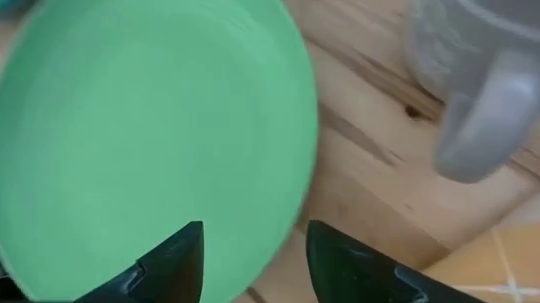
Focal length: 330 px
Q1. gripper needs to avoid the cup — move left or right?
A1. left

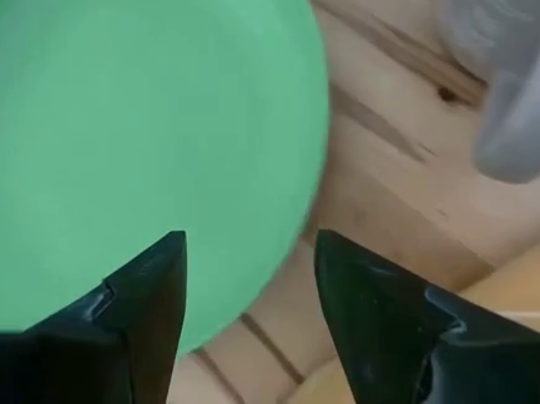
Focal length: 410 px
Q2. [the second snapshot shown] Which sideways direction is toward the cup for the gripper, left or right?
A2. right

